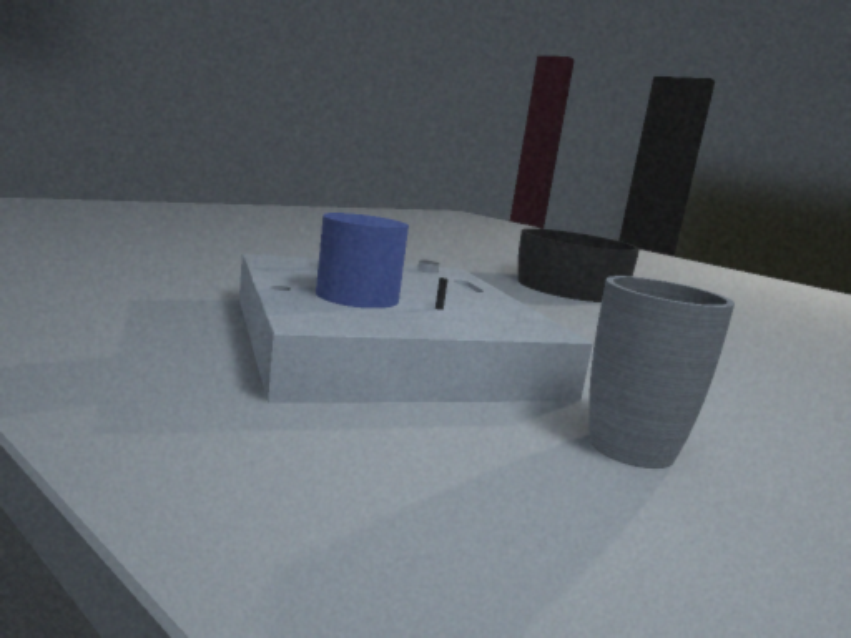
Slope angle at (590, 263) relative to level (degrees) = 88 degrees
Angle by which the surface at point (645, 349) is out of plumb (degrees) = 2 degrees
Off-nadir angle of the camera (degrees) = 75 degrees
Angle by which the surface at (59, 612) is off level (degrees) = 0 degrees
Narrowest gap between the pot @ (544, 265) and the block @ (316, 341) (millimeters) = 142 mm
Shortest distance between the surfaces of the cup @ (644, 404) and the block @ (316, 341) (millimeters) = 30 mm
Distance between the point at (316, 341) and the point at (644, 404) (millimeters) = 144 mm
